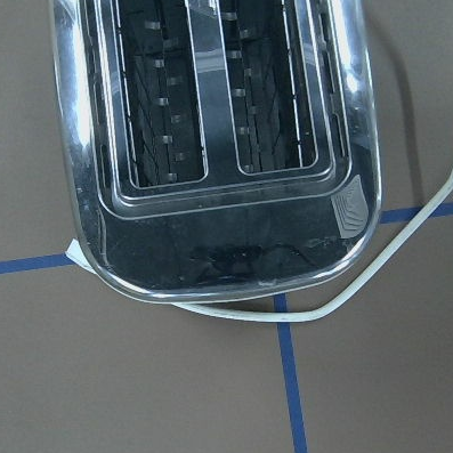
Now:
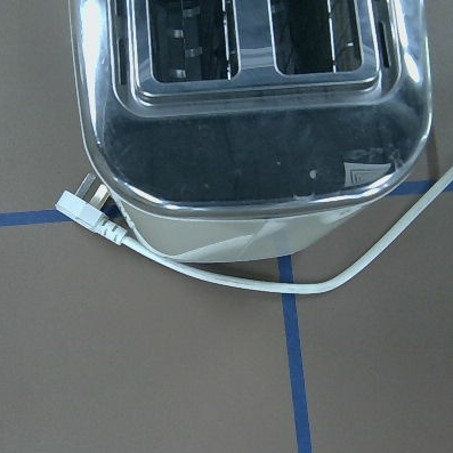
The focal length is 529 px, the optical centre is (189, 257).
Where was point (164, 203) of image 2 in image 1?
[147, 292]
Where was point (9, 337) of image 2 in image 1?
[33, 371]
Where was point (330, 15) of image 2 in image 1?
[294, 97]
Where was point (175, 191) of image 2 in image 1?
[155, 282]
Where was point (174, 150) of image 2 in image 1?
[152, 246]
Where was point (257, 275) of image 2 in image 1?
[253, 306]
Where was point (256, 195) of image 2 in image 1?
[225, 283]
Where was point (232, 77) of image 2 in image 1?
[200, 178]
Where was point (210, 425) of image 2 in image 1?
[216, 443]
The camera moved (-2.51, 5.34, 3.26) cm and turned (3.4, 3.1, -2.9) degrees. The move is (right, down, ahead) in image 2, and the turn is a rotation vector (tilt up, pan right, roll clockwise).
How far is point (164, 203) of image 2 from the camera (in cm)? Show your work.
Match in image 1: (147, 292)
Lens distortion: small
Corrected for the turn = (147, 292) rotated by (-3.4, -3.1, 2.9) degrees = (115, 321)
Shift in y = 321 - 203 = 118 px
Pixels from centre = 321 - 257 = 64 px
Depth = (focal length × move down - pixels from centre × move ahead) / shift = (529 × 5.34 - 64 × 3.26) / 118 = (2824.86 - 208.64) / 118 = 2616.22 / 118 = 22.2 cm
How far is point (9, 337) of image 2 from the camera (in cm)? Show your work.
Match in image 1: (33, 371)
Lens distortion: small
Corrected for the turn = (33, 371) rotated by (-3.4, -3.1, 2.9) degrees = (-8, 398)
Shift in y = 398 - 337 = 61 px
Pixels from centre = 398 - 257 = 141 px
Depth = (focal length × move down - pixels from centre × move ahead) / shift = (529 × 5.34 - 141 × 3.26) / 61 = (2824.86 - 459.66) / 61 = 2365.2 / 61 = 38.8 cm
